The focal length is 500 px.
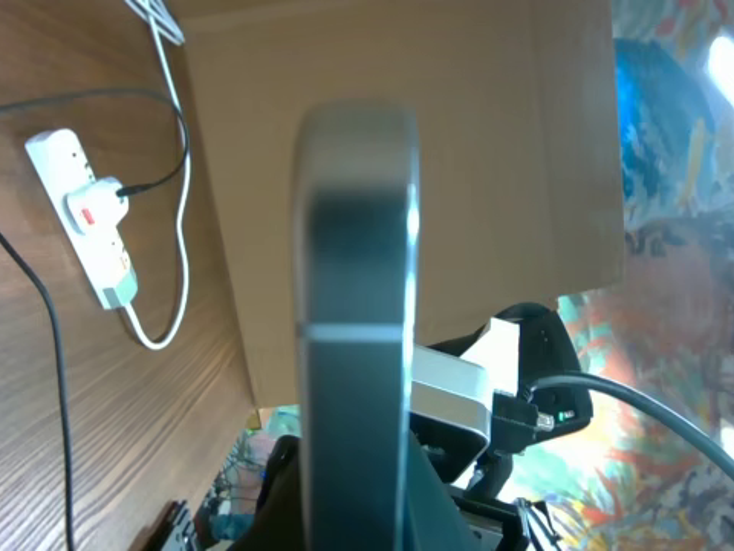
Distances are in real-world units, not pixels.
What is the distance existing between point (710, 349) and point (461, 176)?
2.219 metres

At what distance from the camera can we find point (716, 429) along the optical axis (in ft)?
8.271

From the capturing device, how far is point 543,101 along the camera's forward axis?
90.2 cm

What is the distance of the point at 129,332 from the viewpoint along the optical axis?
0.626 m

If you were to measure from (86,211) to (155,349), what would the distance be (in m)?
0.245

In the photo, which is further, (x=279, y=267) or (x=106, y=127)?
(x=279, y=267)

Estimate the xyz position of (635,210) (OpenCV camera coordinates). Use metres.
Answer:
(1.273, -0.308, 2.337)

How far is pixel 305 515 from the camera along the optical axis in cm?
6.1

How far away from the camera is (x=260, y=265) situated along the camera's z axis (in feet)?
3.276

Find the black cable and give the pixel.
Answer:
(58, 360)

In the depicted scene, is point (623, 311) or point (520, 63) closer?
point (520, 63)

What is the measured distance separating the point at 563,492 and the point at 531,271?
217.8cm

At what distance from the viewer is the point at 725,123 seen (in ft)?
7.289

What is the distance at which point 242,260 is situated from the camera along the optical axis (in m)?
1.001

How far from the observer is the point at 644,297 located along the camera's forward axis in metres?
2.414

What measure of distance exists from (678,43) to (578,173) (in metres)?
1.785

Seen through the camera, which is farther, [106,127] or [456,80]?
[456,80]

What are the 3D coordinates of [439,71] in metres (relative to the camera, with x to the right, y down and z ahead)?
(0.131, -0.369, 0.895)
